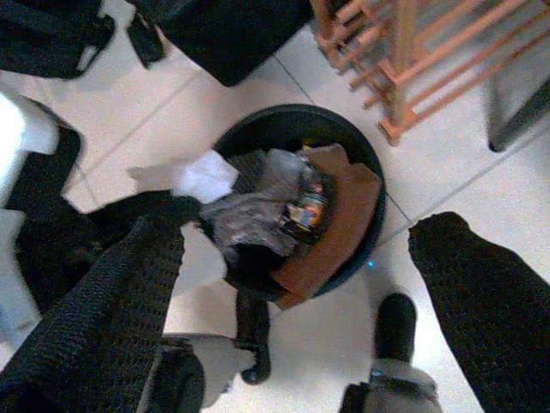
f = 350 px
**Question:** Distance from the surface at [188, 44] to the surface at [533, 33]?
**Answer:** 541 millimeters

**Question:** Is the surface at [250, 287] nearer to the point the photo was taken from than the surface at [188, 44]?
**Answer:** yep

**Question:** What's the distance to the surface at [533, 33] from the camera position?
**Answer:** 527 millimeters

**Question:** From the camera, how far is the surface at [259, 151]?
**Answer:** 453 millimeters

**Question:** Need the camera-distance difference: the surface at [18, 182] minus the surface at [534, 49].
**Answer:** -441 millimeters

